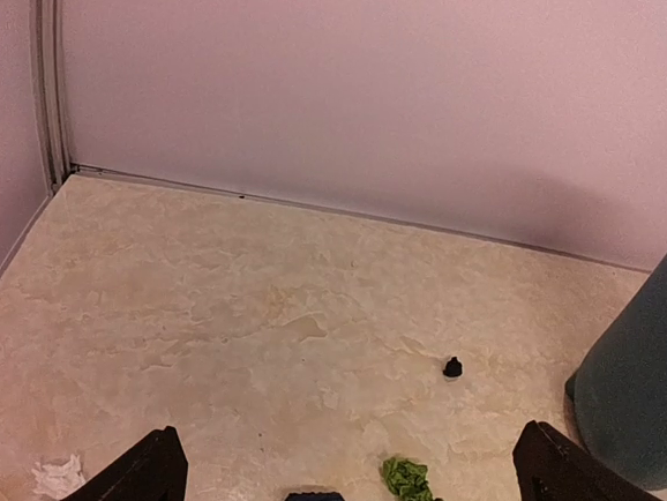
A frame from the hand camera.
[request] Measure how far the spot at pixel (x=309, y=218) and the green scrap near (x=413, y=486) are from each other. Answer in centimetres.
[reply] about 34.2 centimetres
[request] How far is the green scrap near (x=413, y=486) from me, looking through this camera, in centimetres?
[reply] about 28.5 centimetres
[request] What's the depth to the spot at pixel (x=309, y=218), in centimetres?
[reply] about 52.0 centimetres
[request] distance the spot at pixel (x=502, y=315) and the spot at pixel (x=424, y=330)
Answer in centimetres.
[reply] about 12.3 centimetres
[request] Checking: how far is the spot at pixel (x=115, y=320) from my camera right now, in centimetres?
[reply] about 34.0 centimetres
